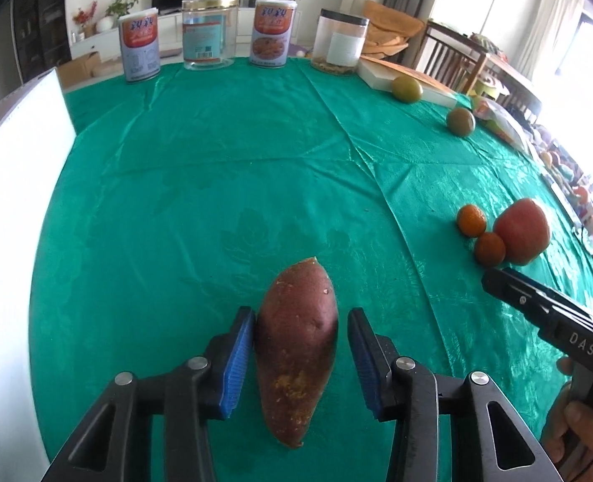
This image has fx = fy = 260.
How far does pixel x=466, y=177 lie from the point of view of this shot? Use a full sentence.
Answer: Seen from the camera, pixel x=466, y=177 lies at a depth of 261 millimetres.
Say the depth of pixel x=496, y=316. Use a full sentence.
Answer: From the viewpoint of this photo, pixel x=496, y=316 is 161 millimetres away.
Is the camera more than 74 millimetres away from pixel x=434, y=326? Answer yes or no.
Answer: Yes
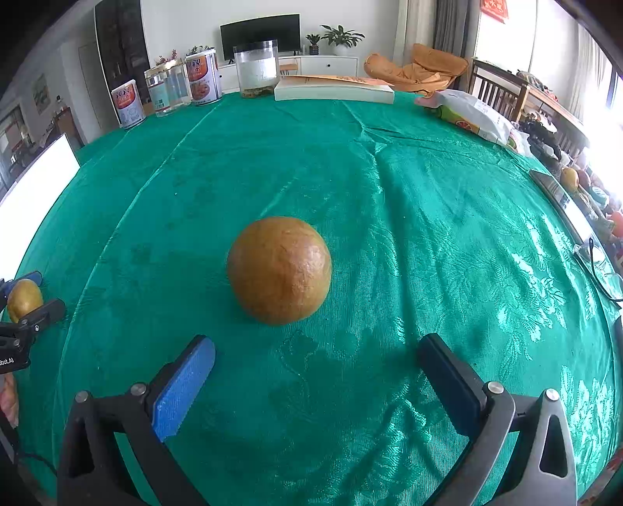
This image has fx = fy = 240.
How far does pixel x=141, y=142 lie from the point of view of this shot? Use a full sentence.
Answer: Seen from the camera, pixel x=141, y=142 lies at a depth of 286 millimetres.
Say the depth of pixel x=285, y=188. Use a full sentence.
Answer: From the viewpoint of this photo, pixel x=285, y=188 is 180 millimetres away.
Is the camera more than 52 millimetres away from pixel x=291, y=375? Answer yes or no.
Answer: Yes
